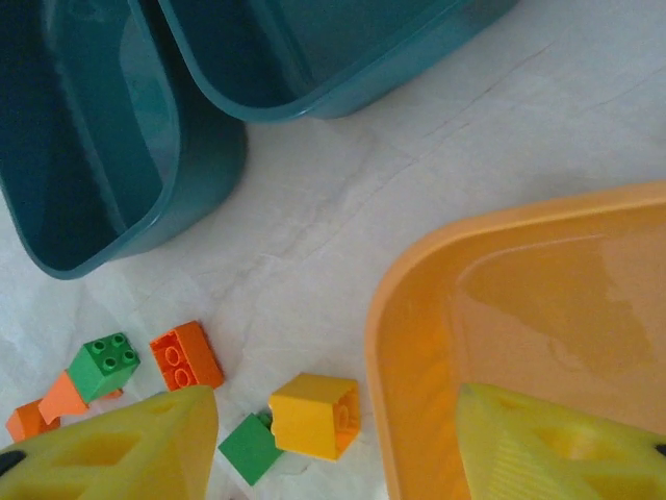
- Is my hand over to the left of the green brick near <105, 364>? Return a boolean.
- false
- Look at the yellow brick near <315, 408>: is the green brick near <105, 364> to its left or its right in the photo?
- left
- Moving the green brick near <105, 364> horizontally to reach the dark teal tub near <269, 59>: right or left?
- right
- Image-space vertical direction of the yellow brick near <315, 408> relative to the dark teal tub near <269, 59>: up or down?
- down
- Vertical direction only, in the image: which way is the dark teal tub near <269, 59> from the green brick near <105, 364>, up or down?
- up
